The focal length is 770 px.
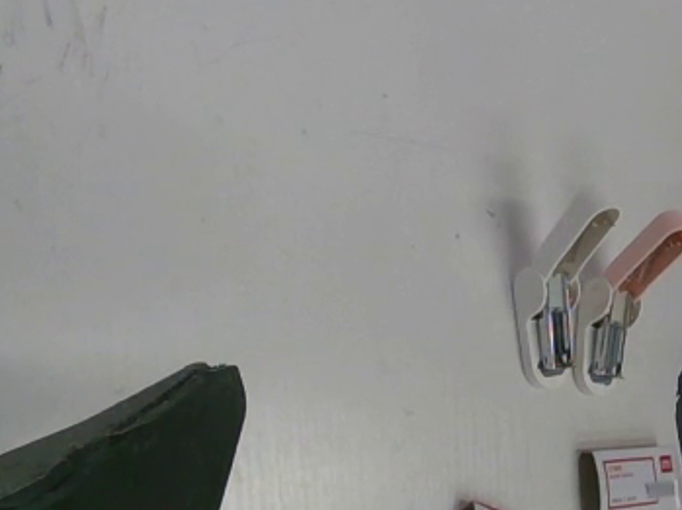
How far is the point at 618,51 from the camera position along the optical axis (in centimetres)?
49.8

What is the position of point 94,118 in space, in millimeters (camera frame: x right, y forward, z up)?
(-100, 335, 56)

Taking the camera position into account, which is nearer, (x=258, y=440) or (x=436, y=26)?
(x=258, y=440)

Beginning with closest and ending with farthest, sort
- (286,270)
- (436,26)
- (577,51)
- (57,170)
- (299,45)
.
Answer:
(57,170)
(286,270)
(299,45)
(436,26)
(577,51)

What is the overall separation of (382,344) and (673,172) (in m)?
0.26

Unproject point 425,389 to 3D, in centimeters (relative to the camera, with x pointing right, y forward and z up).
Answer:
(4.2, 37.7, -6.7)

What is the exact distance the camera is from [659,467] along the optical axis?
42.1 cm

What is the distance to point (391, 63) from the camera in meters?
0.41

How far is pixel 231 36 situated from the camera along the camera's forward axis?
1.218ft

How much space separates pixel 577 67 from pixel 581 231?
151mm

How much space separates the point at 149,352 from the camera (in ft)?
1.06

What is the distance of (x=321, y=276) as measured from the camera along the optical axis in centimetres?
36.6

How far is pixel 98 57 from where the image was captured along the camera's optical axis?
0.34 meters

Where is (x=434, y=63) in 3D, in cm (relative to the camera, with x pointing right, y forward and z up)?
(5.2, 42.4, 10.6)

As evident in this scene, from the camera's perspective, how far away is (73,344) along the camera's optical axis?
0.31 m

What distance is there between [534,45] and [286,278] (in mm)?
225

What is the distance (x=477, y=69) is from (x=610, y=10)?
0.14 m

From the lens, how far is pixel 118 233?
32.9 centimetres

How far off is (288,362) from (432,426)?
0.08m

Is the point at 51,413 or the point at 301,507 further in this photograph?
the point at 301,507

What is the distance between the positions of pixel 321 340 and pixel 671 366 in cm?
24.2

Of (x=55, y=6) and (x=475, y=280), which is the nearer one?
(x=55, y=6)

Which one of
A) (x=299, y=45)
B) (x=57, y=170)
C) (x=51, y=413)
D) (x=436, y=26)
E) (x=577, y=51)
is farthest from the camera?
(x=577, y=51)
